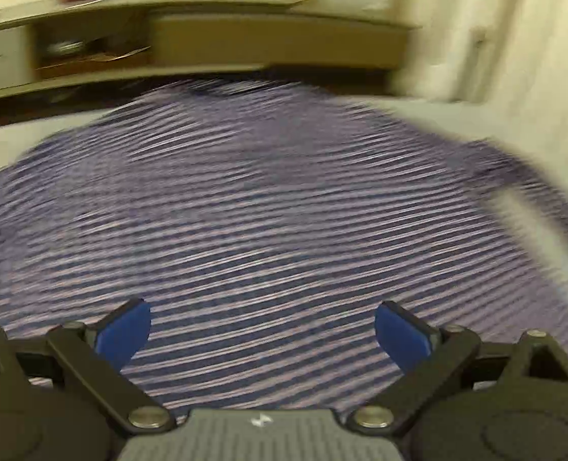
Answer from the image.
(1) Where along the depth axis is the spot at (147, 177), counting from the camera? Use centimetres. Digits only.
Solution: 33.4
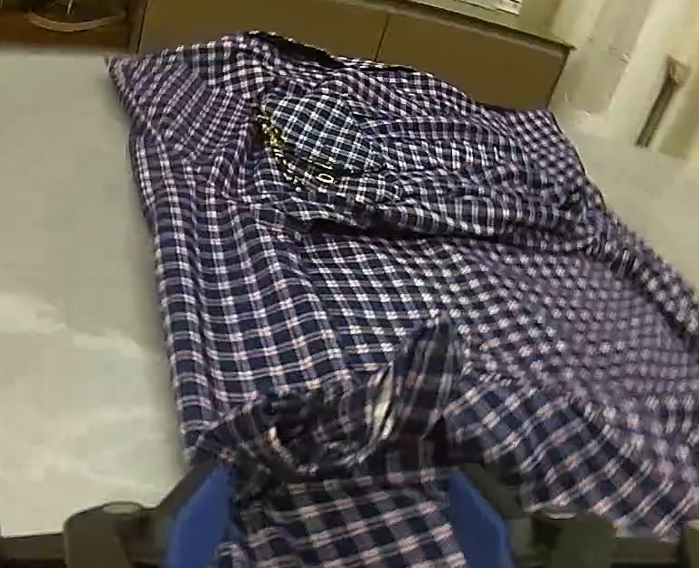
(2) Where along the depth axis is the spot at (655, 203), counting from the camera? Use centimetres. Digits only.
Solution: 59.3
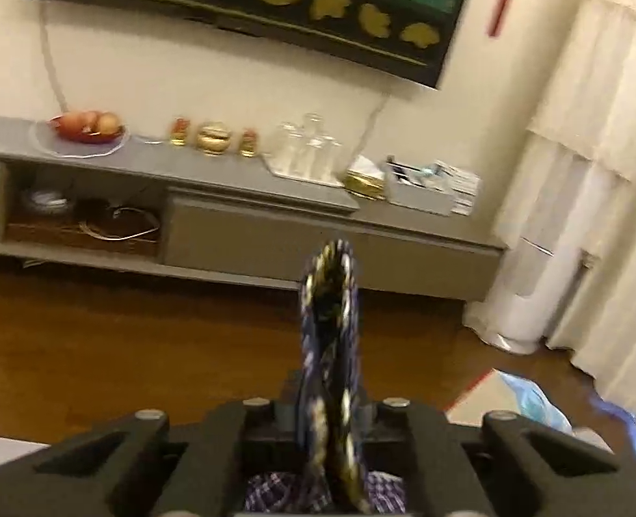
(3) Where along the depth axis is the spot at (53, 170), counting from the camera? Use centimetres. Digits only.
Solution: 129.4
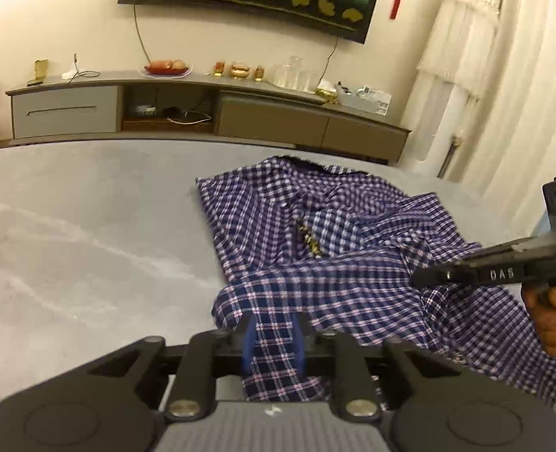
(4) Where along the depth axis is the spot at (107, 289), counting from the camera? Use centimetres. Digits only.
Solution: 19.7
